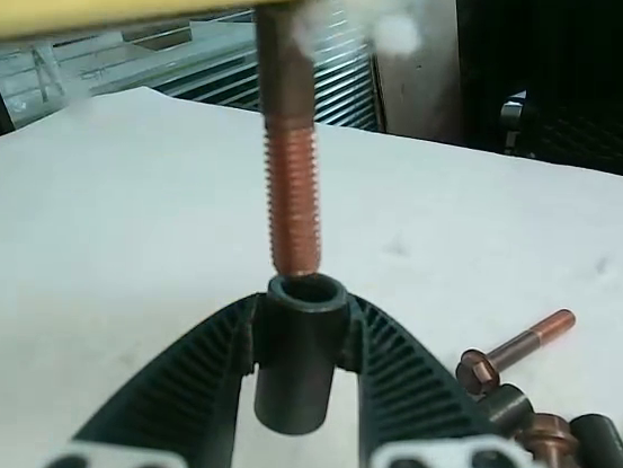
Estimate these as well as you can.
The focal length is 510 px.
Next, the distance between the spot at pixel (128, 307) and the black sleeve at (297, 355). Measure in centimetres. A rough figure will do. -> Somewhere around 22 centimeters.
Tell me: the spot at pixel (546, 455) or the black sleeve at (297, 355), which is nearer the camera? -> The black sleeve at (297, 355), I think.
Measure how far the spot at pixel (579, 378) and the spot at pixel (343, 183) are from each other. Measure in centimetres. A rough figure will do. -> 25 centimeters
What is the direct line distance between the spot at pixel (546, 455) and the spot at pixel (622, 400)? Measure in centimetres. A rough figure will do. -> About 7 centimeters, straight-line.
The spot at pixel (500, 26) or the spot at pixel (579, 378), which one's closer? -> the spot at pixel (579, 378)
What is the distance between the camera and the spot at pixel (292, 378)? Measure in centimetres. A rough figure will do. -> 12 centimeters.
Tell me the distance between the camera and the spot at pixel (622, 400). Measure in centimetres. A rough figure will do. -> Looks like 22 centimeters.
